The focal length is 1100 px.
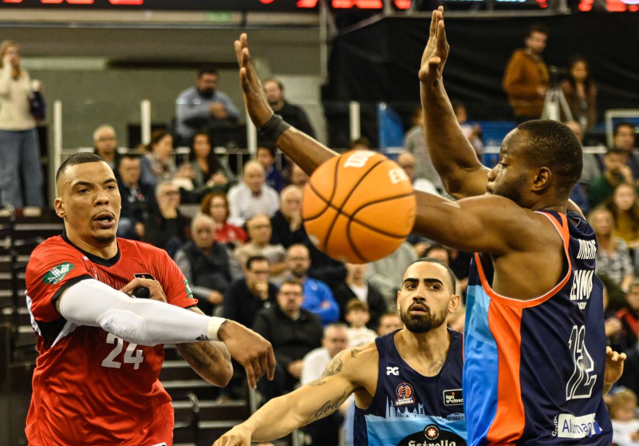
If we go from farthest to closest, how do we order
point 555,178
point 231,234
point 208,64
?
1. point 208,64
2. point 231,234
3. point 555,178

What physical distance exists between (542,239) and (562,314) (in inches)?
14.2

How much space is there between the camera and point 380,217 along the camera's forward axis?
4.20 meters

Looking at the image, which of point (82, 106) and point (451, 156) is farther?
point (82, 106)

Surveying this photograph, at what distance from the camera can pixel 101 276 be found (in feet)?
18.4

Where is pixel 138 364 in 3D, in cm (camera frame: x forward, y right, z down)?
(553, -91, 71)

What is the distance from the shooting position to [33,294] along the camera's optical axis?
17.8ft

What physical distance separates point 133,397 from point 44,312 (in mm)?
633

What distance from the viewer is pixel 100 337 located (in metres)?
5.49

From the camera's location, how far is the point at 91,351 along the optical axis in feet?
18.0

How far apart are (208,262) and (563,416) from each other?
8377mm

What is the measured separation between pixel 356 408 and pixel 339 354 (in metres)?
0.33

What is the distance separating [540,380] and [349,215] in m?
1.20

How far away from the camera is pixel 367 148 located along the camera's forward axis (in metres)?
15.3

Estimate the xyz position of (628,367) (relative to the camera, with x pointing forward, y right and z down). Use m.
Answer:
(12.19, 3.42, 1.59)

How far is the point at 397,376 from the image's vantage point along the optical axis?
623 cm

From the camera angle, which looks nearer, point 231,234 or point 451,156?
point 451,156

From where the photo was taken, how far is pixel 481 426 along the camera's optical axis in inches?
190

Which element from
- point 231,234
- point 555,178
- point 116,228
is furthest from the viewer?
point 231,234

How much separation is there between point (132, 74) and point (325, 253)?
16.2 m

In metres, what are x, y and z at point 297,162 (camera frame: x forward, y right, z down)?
(4.68, -0.09, -0.26)

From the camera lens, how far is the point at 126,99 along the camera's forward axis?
1958 centimetres

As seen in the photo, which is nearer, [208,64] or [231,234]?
[231,234]
